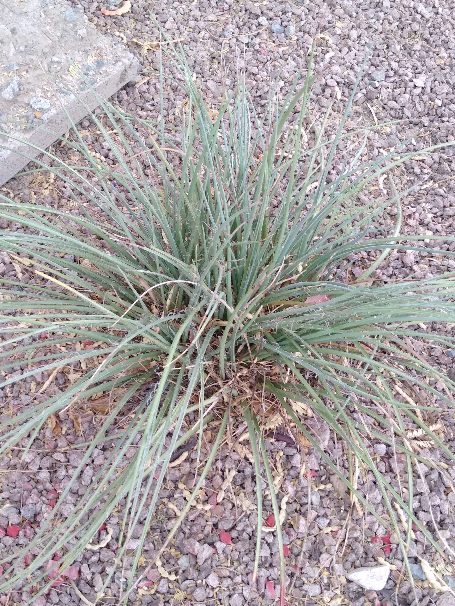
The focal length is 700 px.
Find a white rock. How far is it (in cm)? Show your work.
Pixel: (370, 577)
Edge pixels: (346, 577), (388, 577)
Span in pixels = 388 − 346 = 42 px
Real span ≈ 7.5 cm
Distance from the camera = focal length × real span ÷ span in pixels = 700 × 7.5 ÷ 42 = 125.0 cm
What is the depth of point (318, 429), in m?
1.350
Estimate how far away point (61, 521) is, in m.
1.255
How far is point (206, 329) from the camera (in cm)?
126.9
